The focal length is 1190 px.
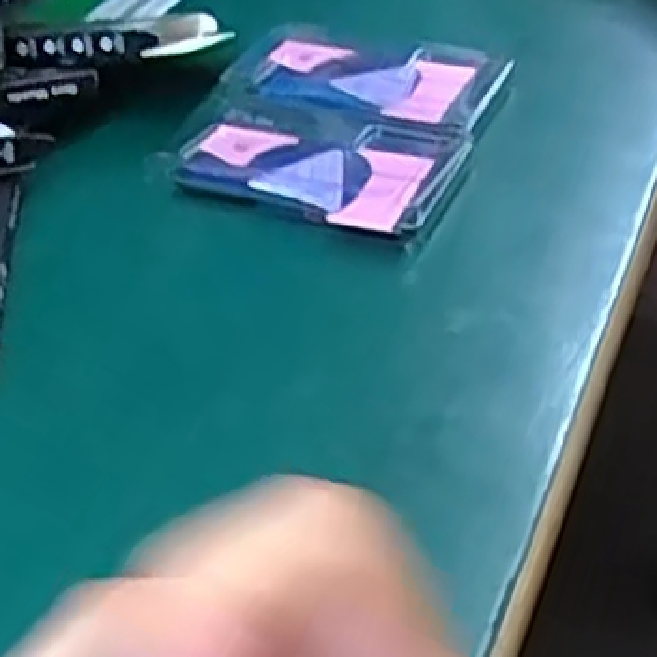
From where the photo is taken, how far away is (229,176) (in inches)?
20.02

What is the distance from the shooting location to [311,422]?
405 millimetres

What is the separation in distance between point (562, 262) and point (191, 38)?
0.251m

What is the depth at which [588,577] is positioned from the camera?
1155 mm

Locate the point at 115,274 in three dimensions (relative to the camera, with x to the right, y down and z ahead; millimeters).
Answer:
(-83, -21, 466)

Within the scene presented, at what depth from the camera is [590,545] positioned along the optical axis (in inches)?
45.24

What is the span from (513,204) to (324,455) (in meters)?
0.158

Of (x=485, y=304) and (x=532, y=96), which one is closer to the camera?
(x=485, y=304)

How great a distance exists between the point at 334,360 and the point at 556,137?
172 millimetres

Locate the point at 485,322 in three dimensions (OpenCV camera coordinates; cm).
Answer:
(5.8, -0.2, 43.6)

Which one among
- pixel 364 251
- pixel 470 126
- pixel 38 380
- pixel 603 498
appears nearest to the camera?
pixel 38 380

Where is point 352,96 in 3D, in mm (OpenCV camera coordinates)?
(11, -110, 556)

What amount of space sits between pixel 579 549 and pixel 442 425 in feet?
2.614

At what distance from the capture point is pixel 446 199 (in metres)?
0.493

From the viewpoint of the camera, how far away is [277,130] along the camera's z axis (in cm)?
53.3

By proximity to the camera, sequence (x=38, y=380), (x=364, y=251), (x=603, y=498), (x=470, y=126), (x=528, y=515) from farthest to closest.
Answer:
(x=603, y=498) > (x=470, y=126) > (x=364, y=251) > (x=38, y=380) > (x=528, y=515)

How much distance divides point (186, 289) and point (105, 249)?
4.5cm

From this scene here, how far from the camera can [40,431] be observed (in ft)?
1.334

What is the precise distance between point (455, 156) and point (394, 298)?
93 mm

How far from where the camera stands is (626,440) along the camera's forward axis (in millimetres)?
1123

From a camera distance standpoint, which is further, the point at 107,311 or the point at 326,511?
the point at 107,311

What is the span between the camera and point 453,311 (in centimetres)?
44.2

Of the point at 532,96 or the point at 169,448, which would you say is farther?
the point at 532,96
